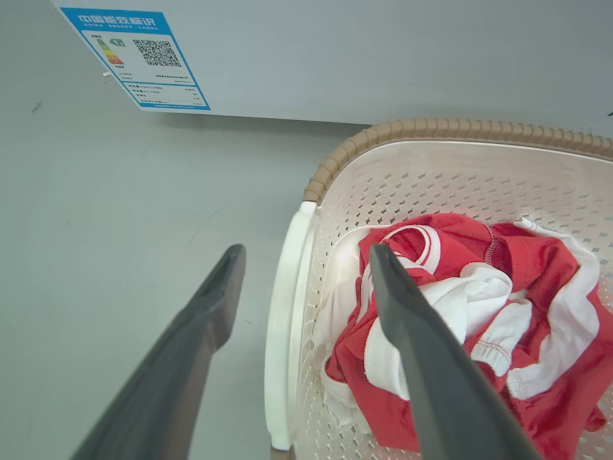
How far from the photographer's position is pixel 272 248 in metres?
0.313

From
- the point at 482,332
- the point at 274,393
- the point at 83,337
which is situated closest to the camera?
the point at 274,393

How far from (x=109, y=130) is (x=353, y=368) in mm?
348

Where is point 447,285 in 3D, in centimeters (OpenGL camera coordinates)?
(10.1, -4.0, -21.8)

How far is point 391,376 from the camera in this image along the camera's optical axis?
0.637ft

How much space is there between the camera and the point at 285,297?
14.6 centimetres

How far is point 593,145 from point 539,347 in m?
0.166

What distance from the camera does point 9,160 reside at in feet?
1.070

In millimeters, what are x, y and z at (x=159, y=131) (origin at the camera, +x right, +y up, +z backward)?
(-160, 107, -341)

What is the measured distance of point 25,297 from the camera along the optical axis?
0.958ft

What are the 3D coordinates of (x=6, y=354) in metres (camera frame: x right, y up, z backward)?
(-0.288, -0.119, -0.277)

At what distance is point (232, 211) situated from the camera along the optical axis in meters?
0.324

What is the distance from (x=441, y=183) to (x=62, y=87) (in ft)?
1.370

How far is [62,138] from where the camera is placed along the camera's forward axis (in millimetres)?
334

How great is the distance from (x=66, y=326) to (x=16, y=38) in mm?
358

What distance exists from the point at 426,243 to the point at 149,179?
0.921 ft

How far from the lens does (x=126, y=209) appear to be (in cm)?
31.9

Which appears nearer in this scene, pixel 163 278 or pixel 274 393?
pixel 274 393

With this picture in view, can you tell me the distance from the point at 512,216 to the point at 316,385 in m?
0.219

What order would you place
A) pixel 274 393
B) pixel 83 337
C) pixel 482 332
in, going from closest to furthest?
1. pixel 274 393
2. pixel 482 332
3. pixel 83 337

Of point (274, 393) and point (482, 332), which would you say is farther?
point (482, 332)

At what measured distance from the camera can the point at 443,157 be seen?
19.8 cm

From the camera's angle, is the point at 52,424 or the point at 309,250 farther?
the point at 52,424
